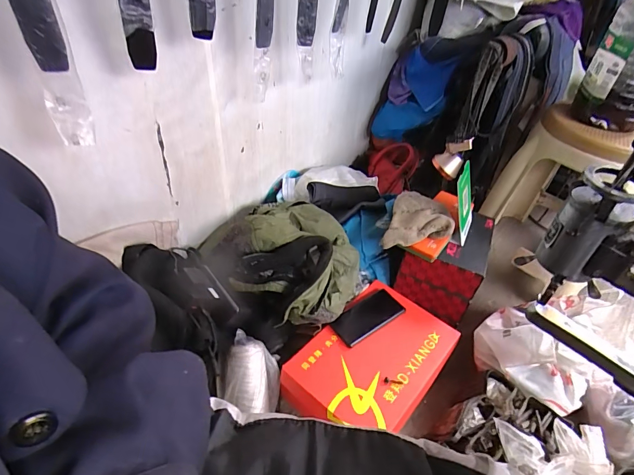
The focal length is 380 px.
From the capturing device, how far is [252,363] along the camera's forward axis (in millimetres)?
646

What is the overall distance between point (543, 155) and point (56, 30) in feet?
2.78

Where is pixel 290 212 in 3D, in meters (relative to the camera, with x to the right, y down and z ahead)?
(-0.053, -0.050, 0.779)

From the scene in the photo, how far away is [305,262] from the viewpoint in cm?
71.0

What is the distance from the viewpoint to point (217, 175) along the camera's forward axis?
0.75 meters

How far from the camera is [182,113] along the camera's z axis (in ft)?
2.07

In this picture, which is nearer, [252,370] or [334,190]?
[252,370]

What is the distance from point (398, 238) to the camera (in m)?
0.73

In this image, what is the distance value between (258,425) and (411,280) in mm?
541

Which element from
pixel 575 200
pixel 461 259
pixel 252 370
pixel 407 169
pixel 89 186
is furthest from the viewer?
pixel 407 169

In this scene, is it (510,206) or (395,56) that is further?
(510,206)

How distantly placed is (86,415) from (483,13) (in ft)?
3.84

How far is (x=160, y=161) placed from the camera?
0.65 m

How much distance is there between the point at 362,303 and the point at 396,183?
0.38 metres

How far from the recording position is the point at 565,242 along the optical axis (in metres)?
0.36

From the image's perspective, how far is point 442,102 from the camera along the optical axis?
0.91 m

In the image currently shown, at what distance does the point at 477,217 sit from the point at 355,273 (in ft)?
1.10

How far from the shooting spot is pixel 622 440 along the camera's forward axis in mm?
640

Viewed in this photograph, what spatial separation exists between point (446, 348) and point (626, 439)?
0.32 m

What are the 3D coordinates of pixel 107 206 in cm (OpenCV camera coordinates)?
(-33.6, -4.9, 61.9)

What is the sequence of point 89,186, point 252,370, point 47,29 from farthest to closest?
point 252,370, point 89,186, point 47,29

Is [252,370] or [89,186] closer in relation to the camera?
[89,186]

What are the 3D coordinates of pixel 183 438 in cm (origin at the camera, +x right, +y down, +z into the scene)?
(-7.8, 11.9, 22.7)
